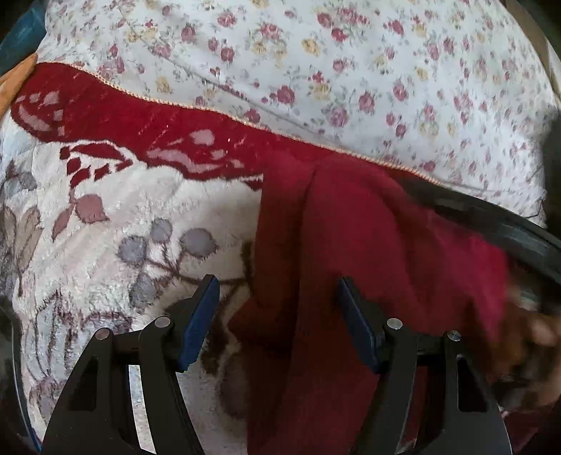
In this image, pixel [146, 63] is behind the red garment at pixel [369, 265] by roughly 0.08 meters.
In this image, the plush blanket at pixel [130, 222] is behind pixel [305, 360] by roughly 0.04 meters.
In this image, pixel [307, 156] is behind pixel [192, 173] by roughly 0.07 meters.
In this image, pixel [417, 106] is behind pixel [134, 249] by roughly 0.12 meters.
Pixel [393, 174] sits 0.29 meters from the camera.
